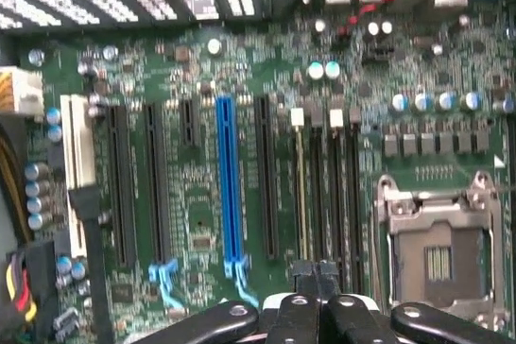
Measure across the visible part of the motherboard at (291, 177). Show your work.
Real span ≈ 27.3 cm
Opposite edges: (29, 195), (509, 163)
Span in pixels = √((509 - 29)² + (195 - 163)²) = 481 px
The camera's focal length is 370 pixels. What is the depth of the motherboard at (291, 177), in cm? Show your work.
Distance from the camera = focal length · real span / span in pixels = 370 · 27.3 / 481 = 21.0 cm
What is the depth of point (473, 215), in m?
0.209
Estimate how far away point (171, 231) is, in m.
0.213
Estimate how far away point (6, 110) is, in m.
0.182
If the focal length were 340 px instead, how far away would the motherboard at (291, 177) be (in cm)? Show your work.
Distance from the camera = focal length · real span / span in pixels = 340 · 27.3 / 481 = 19.3 cm
